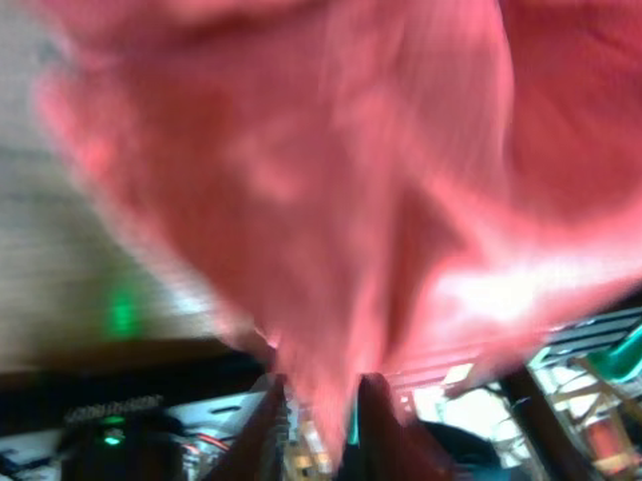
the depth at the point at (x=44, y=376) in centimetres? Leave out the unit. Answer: 22
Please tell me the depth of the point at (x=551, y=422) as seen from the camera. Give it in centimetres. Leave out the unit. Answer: 27
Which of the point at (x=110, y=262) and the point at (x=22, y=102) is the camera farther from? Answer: point at (x=110, y=262)
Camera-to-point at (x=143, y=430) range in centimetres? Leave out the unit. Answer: 22
